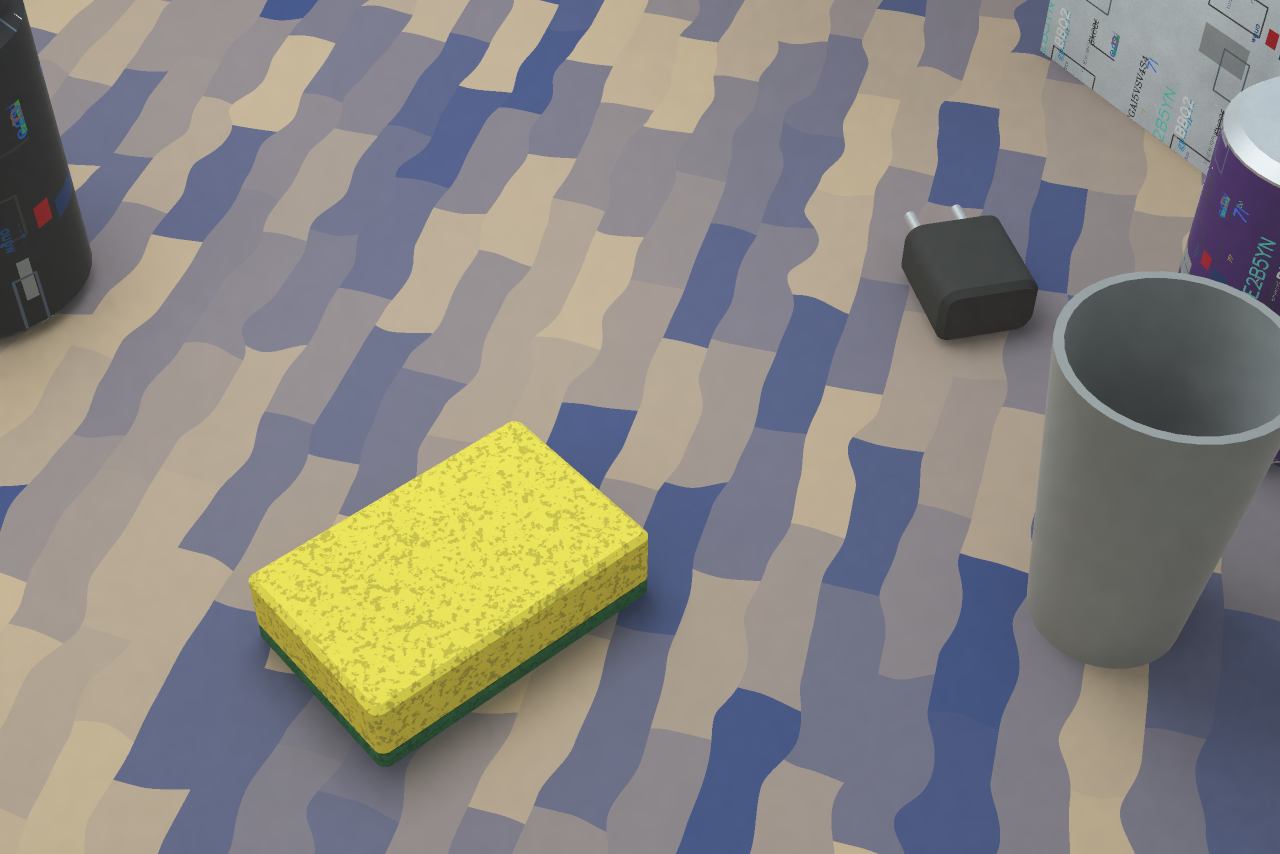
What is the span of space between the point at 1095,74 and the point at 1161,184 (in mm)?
68

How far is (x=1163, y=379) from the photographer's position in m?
0.547

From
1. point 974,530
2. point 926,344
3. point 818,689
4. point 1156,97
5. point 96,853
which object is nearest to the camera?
point 96,853

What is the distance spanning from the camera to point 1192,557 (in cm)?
52.1

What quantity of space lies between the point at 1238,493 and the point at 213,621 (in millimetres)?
315

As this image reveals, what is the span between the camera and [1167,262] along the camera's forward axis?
703 millimetres

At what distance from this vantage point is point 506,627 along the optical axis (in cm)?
54.0

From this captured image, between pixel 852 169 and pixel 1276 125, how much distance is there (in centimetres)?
21.3

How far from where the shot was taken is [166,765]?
0.538 m

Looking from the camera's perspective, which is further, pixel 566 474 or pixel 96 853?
pixel 566 474

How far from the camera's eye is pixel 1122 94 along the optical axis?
2.515 feet

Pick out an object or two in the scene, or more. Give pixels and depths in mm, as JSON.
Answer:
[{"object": "cup", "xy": [1138, 483], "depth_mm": 496}]

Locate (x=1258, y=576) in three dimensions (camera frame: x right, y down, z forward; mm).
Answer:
(203, 49, 592)

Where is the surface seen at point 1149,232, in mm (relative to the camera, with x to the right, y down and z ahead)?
(202, -77, 716)

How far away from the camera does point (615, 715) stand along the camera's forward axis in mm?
552

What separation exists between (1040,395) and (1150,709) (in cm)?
13.8

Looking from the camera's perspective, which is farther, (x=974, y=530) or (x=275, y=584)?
(x=974, y=530)

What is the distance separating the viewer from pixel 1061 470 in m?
0.518
